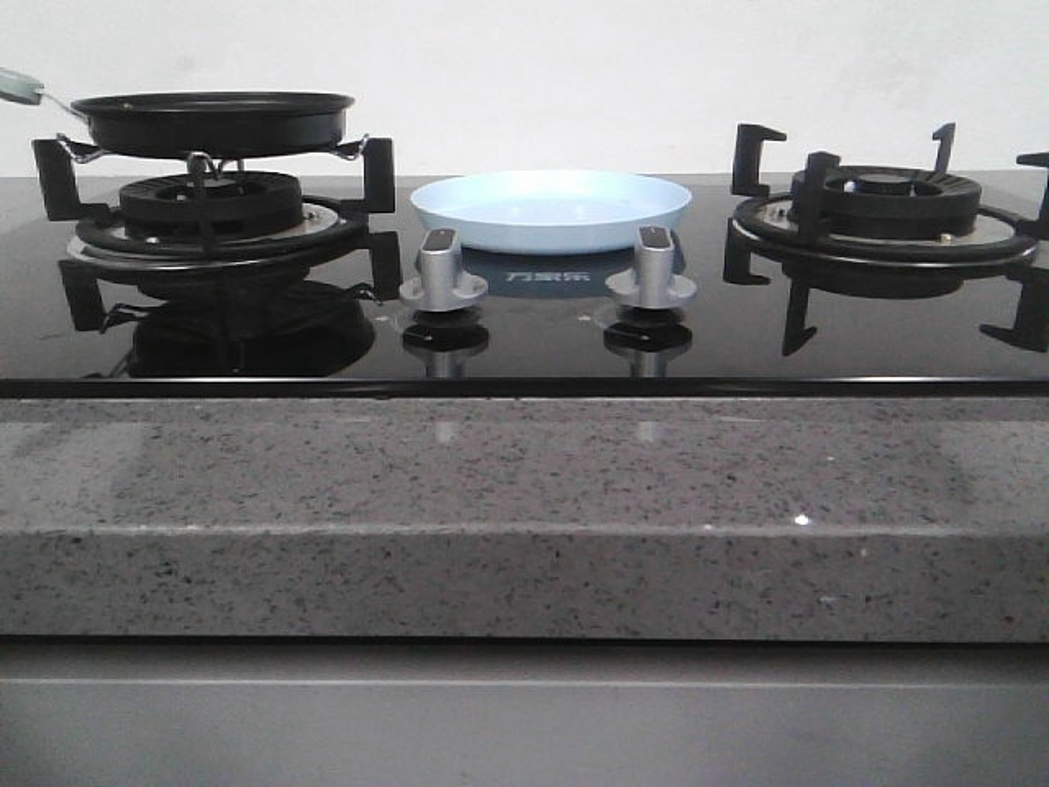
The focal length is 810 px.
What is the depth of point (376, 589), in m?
0.24
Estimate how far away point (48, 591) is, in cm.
24.3
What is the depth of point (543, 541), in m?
0.23
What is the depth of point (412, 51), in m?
0.75
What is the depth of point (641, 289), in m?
0.35
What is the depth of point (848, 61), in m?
0.74
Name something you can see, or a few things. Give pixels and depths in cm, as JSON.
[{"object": "black glass gas cooktop", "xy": [546, 327], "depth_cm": 84.9}]
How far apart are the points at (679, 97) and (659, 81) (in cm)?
2.4
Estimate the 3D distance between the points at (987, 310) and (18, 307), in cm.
100.6
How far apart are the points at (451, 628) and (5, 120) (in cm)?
79.6
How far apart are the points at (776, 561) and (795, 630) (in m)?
0.03
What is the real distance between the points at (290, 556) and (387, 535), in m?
0.03
